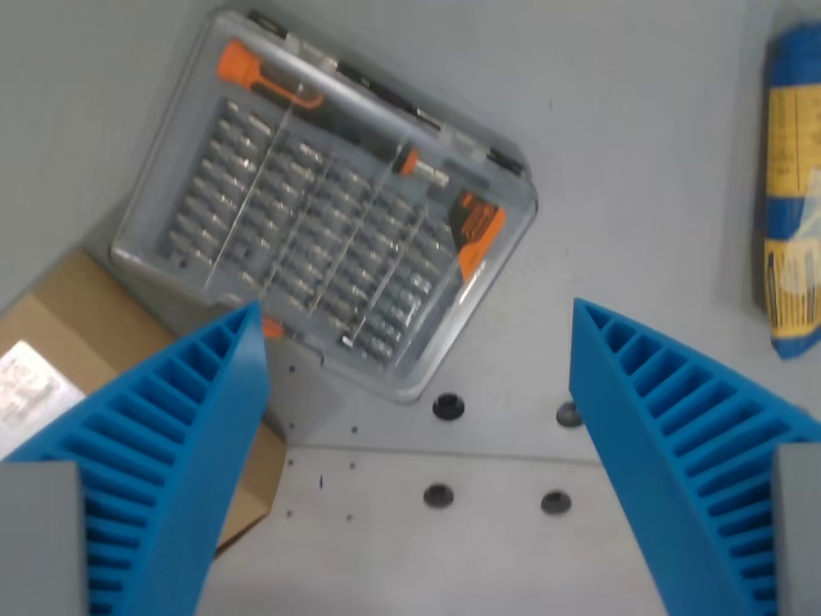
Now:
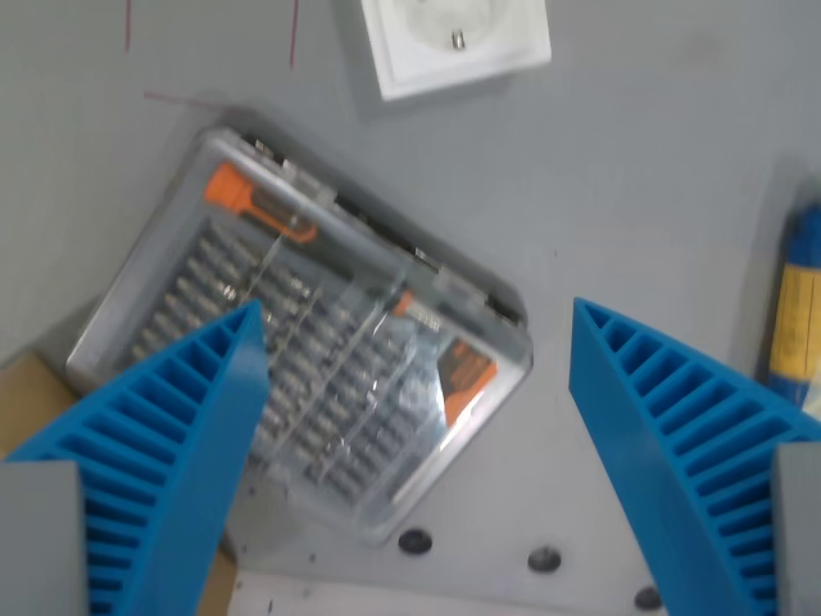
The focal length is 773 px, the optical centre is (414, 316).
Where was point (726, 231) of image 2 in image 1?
[711, 63]
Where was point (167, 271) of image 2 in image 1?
[192, 153]
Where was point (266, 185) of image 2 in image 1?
[272, 58]
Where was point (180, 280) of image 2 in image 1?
[204, 161]
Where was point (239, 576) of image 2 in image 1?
[289, 453]
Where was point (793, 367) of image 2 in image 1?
[787, 186]
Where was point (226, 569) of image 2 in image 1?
[276, 445]
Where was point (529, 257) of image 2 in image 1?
[525, 110]
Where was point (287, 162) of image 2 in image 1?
[290, 35]
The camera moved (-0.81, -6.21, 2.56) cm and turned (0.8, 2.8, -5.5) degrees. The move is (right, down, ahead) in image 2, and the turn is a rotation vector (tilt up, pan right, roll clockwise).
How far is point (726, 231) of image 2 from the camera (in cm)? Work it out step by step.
Same point in image 1: (711, 63)
Lens distortion: small
With the camera's turn undone = (711, 63) rotated by (-0.8, -2.8, 5.5) degrees = (689, 106)
Disparity in y = 106 - 231 = -125 px
Pixels from centre = 106 - 316 = -210 px
Depth = (focal length × move down - pixels from centre × move ahead) / disparity = (773 × (-6.21) - (-210) × 2.56) / (-125) = (-4800.33 - (-537.6)) / (-125) = -4262.73 / (-125) = 34.1 cm
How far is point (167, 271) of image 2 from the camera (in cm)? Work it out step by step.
Same point in image 1: (192, 153)
Lens distortion: small
With the camera's turn undone = (192, 153) rotated by (-0.8, -2.8, 5.5) degrees = (168, 139)
Disparity in y = 139 - 271 = -132 px
Pixels from centre = 139 - 316 = -177 px
Depth = (focal length × move down - pixels from centre × move ahead) / disparity = (773 × (-6.21) - (-177) × 2.56) / (-132) = (-4800.33 - (-453.12)) / (-132) = -4347.21 / (-132) = 32.9 cm
